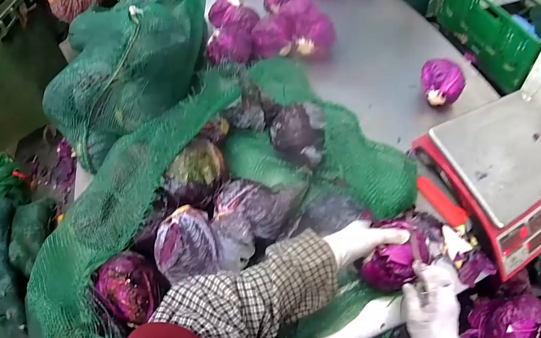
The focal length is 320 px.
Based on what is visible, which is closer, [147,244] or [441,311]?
[441,311]

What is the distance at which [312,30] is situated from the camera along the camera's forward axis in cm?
72.8

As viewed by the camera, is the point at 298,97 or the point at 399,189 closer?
the point at 399,189

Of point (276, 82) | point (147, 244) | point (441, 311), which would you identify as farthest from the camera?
point (276, 82)

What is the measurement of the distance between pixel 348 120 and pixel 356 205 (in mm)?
160

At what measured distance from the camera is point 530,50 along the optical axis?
86.3cm

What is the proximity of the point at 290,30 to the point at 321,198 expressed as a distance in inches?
18.10

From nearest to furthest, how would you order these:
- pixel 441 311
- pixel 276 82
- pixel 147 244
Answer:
pixel 441 311
pixel 147 244
pixel 276 82

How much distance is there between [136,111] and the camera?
59.1cm

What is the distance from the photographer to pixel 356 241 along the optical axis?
396 millimetres

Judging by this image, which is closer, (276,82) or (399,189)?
(399,189)

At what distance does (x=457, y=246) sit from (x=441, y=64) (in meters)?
0.391

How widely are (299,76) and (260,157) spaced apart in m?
0.215

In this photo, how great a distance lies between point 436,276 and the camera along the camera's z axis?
13.76 inches

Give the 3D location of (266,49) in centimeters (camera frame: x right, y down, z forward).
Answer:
(-2.0, -30.3, 76.3)

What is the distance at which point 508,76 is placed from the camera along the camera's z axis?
1020 millimetres

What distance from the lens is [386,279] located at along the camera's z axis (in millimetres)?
404

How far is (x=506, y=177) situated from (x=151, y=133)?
64.9 centimetres

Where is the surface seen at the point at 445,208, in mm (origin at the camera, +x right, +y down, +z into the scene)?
(318, 76, 512)

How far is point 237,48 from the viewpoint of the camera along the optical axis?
738 mm

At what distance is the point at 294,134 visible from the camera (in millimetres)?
560

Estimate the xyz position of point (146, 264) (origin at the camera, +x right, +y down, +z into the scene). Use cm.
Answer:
(-21.5, 15.7, 48.7)

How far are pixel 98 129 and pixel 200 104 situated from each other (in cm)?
28.7
